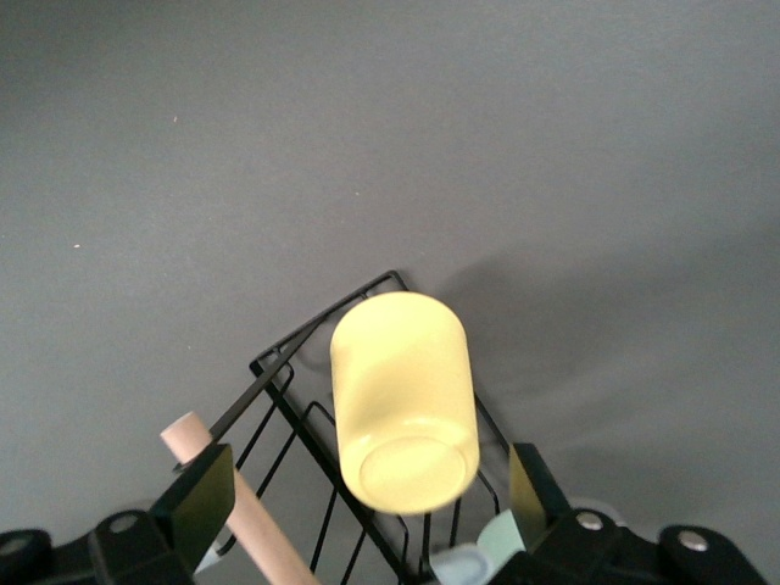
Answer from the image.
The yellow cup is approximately 6.1 cm in width.
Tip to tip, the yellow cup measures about 9.6 cm.
